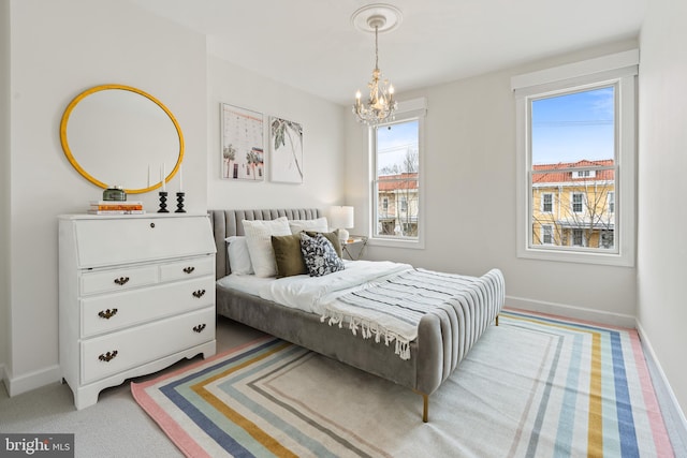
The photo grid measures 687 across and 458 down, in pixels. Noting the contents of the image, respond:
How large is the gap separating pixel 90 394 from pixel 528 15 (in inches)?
159

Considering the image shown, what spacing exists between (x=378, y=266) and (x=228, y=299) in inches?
56.5

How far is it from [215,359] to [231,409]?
0.70m

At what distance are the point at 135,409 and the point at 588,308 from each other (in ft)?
12.8

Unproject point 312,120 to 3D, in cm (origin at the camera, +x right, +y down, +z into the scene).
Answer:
(-41, -147, 444)

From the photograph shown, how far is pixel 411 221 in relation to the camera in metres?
4.50

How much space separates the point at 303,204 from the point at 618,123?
344 centimetres

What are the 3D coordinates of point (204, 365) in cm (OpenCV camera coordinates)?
(-101, 99, 239)

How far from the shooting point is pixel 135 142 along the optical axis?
252cm

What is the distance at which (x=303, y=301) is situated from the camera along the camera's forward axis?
2379mm

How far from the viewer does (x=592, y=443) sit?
5.21 feet

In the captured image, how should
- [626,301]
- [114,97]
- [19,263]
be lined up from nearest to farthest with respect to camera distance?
[19,263] → [114,97] → [626,301]

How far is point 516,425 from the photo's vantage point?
5.66ft

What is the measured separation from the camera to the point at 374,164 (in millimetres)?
4816

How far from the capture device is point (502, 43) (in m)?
3.07

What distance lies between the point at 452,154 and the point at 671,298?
252cm

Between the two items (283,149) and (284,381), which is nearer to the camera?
(284,381)

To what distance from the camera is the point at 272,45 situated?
3098mm

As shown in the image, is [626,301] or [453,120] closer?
[626,301]

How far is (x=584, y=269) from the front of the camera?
3.28 m

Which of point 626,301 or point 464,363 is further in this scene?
point 626,301

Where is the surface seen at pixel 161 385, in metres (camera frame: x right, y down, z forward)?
(-1.17, 1.00, 2.10)

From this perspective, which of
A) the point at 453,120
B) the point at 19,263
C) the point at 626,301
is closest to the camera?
the point at 19,263
